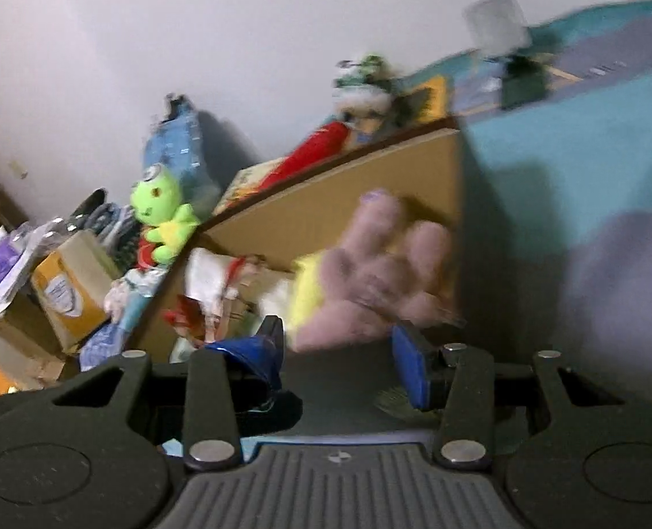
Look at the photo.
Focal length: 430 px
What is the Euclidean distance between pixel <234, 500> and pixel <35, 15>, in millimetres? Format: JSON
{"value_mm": 1221}
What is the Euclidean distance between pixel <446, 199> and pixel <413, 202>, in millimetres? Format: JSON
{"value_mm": 30}
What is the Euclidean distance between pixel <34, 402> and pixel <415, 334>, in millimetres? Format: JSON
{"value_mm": 105}
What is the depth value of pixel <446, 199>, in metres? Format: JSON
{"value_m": 0.352}
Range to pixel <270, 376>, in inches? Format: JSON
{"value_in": 4.3}
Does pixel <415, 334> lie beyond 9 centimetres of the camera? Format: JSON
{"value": true}
